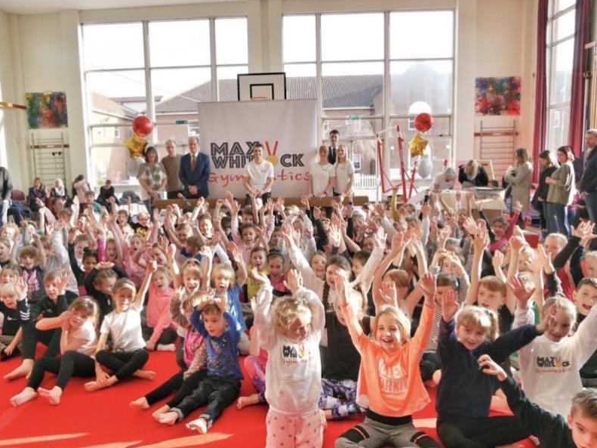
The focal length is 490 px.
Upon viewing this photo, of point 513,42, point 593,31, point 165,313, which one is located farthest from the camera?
point 513,42

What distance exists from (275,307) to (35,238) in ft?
10.1

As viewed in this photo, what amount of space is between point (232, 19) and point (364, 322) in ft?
34.6

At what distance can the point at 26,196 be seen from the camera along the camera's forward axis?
38.1ft

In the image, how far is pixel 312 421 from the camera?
226 cm

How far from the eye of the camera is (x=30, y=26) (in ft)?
39.3

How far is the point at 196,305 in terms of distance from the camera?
2.80m

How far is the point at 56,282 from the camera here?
3.34 metres

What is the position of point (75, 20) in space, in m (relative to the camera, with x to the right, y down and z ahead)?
(-5.31, -4.84, 11.60)

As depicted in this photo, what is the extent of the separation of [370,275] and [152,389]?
4.96 ft

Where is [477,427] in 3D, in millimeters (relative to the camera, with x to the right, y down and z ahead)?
(813, 923, 2228)

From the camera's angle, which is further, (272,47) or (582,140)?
(272,47)

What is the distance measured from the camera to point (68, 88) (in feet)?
39.0

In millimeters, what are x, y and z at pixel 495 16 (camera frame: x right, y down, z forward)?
(4432, -4669, 11022)

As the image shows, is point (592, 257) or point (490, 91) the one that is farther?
point (490, 91)

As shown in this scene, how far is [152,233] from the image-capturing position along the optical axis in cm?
485

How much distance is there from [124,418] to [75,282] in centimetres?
200

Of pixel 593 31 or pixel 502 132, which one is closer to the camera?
pixel 593 31

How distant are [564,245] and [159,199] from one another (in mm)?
5340

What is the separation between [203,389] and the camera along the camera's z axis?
109 inches

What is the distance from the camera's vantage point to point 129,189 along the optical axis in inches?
485

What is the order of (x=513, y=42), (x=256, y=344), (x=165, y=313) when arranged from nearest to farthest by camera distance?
(x=256, y=344), (x=165, y=313), (x=513, y=42)

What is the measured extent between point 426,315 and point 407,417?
1.58ft
